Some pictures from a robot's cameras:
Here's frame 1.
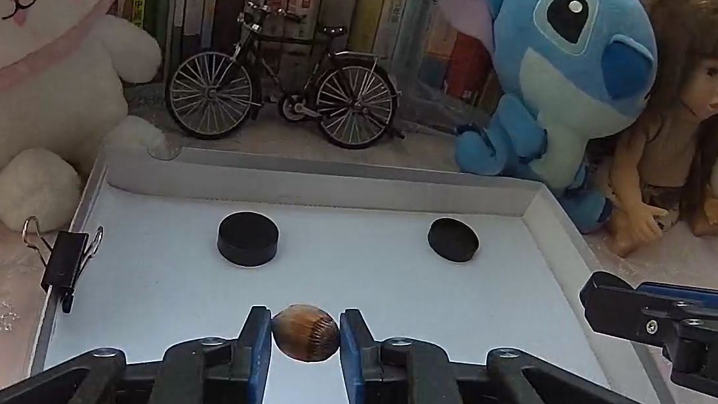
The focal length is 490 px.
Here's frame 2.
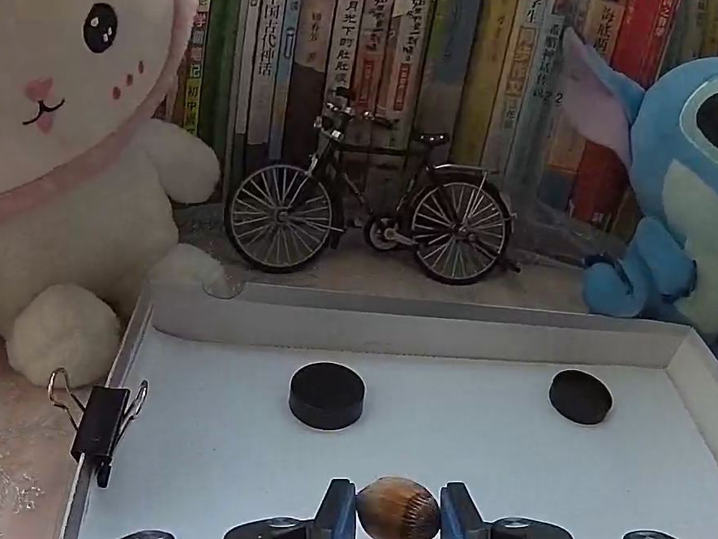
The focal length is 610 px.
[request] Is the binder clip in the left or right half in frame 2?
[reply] Left
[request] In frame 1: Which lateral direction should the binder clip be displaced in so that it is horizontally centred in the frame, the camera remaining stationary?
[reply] Right
